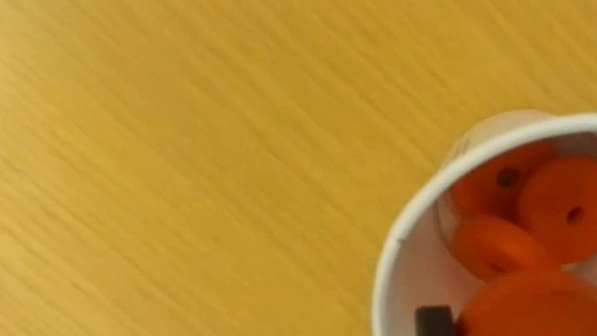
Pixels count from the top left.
Q1. In this picture, how far from the camera is the point at [325, 269], in centimeters? Digits only.
A1. 28.8

Q2. Compare the depth of the point at [582, 16] and the point at [224, 295]. Which is farther?
A2. point at [224, 295]

Q3. Check whether the point at [279, 307] lies at a greater depth than the point at [532, 130].
A3. yes

Q4. the point at [55, 294] further than 70 centimetres from cam
A4. no

Q5. What's the length of the vector from the point at [295, 319] to the point at [532, 130], in centimeters? Digits only.
A5. 16.0

Q6. Checking: how far is the point at [295, 319] from my camera right now, in centimeters? Digits only.
A6. 29.5

